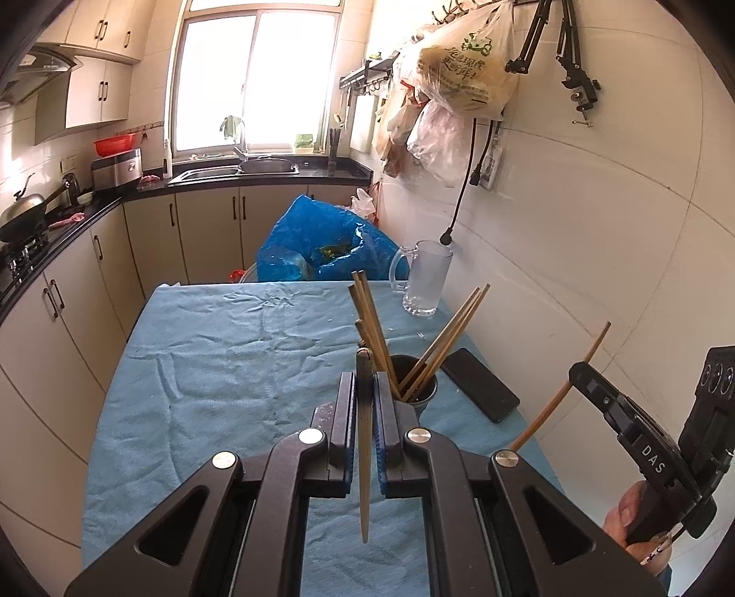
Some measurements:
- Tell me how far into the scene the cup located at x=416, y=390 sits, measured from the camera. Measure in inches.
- Approximately 14.0 inches
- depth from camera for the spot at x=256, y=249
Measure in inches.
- Approximately 59.0 inches
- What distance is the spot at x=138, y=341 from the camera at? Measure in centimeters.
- Approximately 41.0 centimeters
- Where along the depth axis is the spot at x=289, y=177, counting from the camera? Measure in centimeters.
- Approximately 131.5 centimeters
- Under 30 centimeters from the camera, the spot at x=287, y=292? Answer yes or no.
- No
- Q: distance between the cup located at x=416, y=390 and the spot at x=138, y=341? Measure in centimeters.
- Approximately 50.8 centimeters
